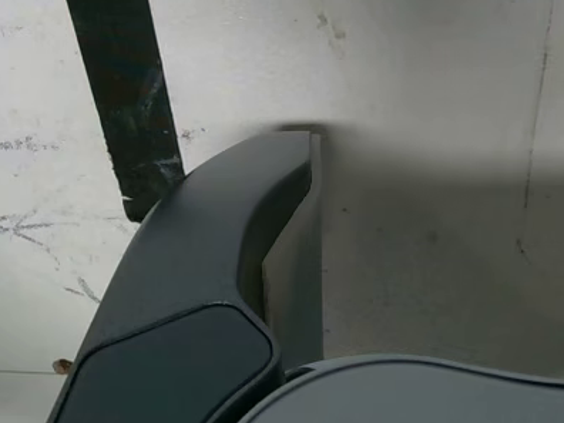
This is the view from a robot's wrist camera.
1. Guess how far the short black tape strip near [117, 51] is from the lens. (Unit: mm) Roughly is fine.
approx. 130 millimeters
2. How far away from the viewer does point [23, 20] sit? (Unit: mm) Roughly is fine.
approx. 128 millimeters
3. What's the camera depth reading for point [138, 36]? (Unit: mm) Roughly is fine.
approx. 127 millimeters
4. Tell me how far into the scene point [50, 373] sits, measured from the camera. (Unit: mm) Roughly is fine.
approx. 197 millimeters
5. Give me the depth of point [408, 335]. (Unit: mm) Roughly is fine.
approx. 166 millimeters
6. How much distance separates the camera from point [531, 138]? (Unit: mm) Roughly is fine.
approx. 128 millimeters
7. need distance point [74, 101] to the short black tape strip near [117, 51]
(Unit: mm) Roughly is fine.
approx. 18 millimeters
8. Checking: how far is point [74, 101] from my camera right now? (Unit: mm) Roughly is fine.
approx. 138 millimeters
